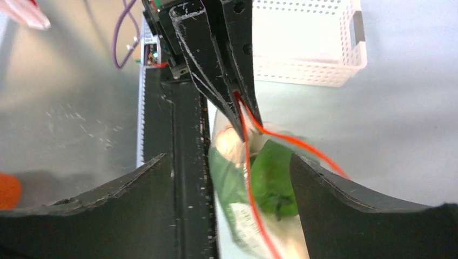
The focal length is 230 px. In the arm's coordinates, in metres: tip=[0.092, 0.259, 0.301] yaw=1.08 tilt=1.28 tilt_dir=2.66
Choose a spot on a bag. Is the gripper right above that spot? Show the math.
Bag: at (238, 178)
Going straight down, the gripper lands at: (231, 182)
Gap right in the picture ≈ 0.007 m
Gap up in the picture ≈ 0.002 m
Picture right, in the arm's axes = (cos(yaw), sin(yaw)) = (cos(1.08), sin(1.08)) = (0.471, 0.882)
Picture up, in the arm's axes = (-sin(yaw), cos(yaw)) = (-0.882, 0.471)
Move = gap right * picture right + gap up * picture up = 0.007 * (0.471, 0.882) + 0.002 * (-0.882, 0.471) = (0.002, 0.007) m
Goal = tip + move = (0.092, 0.259) + (0.002, 0.007) = (0.094, 0.266) m
Distance to move = sqrt(0.002^2 + 0.007^2) = 0.007 m
Lined up (within 0.02 m)? 0.007 < 0.02, so yes
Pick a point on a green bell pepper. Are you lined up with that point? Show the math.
Green bell pepper: at (273, 178)
Going straight down, the gripper lands at: (231, 182)
Gap right in the picture ≈ 0.038 m
Gap up in the picture ≈ 0.000 m
Picture right, in the arm's axes = (cos(yaw), sin(yaw)) = (cos(1.08), sin(1.08)) = (0.471, 0.882)
Picture up, in the arm's axes = (-sin(yaw), cos(yaw)) = (-0.882, 0.471)
Move = gap right * picture right + gap up * picture up = 0.038 * (0.471, 0.882) + 0.000 * (-0.882, 0.471) = (0.018, 0.034) m
Goal = tip + move = (0.092, 0.259) + (0.018, 0.034) = (0.110, 0.293) m
Distance to move = sqrt(0.018^2 + 0.034^2) = 0.038 m
Lined up (within 0.02 m)? 0.038 >= 0.02, so no
